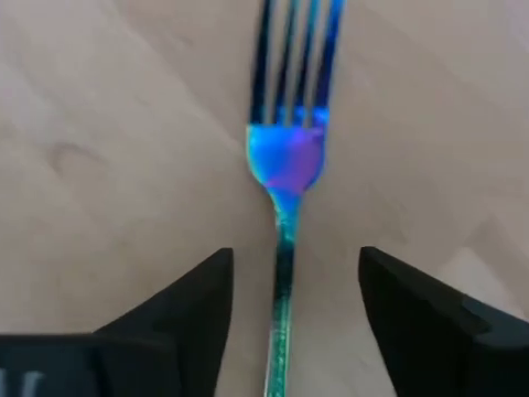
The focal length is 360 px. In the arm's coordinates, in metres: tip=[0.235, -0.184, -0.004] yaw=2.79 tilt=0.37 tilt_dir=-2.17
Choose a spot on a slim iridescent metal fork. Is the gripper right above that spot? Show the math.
Slim iridescent metal fork: pixel (288, 165)
Going straight down, the gripper lands at: (294, 260)
Error right in the image ≈ -0.003 m
Error up in the image ≈ 0.029 m
Image right, in the arm's axes = (cos(yaw), sin(yaw)) = (cos(2.79), sin(2.79)) = (-0.939, 0.344)
Image up, in the arm's axes = (-sin(yaw), cos(yaw)) = (-0.344, -0.939)
Move = error right · image right + error up · image up = -0.003 · (-0.939, 0.344) + 0.029 · (-0.344, -0.939) = (-0.007, -0.028) m
New position = tip + move = (0.235, -0.184) + (-0.007, -0.028) = (0.228, -0.212) m
Length of the move = √((-0.007)² + (-0.028)²) = 0.029 m
Lined up (within 0.02 m)? 0.029 ≥ 0.02, so no
